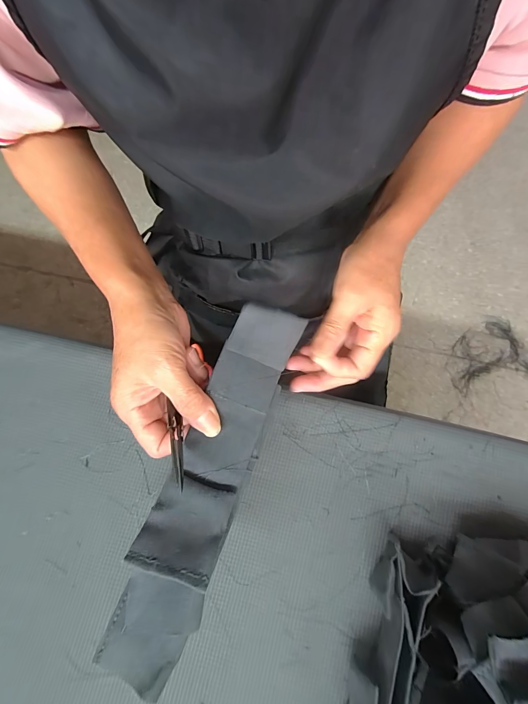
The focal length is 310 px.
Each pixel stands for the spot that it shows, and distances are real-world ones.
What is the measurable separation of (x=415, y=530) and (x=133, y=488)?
27.0 cm

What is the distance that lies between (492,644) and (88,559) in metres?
0.322

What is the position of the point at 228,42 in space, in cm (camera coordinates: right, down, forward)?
(-1.4, -12.5, 12.8)

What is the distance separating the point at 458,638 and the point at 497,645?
0.152 feet

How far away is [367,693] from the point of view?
224 mm

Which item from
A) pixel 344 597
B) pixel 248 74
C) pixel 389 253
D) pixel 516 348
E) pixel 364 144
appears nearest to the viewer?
pixel 248 74

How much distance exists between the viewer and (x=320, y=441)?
0.305 meters

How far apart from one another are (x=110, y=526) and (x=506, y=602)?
0.323 metres

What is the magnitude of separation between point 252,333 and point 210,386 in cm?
4.8

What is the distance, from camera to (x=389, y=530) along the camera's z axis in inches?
11.25

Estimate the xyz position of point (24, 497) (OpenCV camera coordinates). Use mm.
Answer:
(-233, 142, 305)

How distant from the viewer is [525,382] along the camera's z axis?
3.917 ft

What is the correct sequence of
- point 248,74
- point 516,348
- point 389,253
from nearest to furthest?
point 248,74
point 389,253
point 516,348

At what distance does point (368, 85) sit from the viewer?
0.151m

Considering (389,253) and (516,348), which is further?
(516,348)

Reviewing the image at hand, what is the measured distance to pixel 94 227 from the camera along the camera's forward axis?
231 millimetres

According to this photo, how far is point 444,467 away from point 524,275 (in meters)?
1.409

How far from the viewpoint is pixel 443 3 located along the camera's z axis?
128mm

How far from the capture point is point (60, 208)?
0.242 meters

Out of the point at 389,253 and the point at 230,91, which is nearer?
the point at 230,91

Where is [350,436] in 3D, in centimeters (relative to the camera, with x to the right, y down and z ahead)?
(8.6, 8.4, 30.4)

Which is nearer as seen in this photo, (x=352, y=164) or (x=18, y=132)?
(x=352, y=164)

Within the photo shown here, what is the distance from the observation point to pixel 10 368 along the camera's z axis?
1.112ft
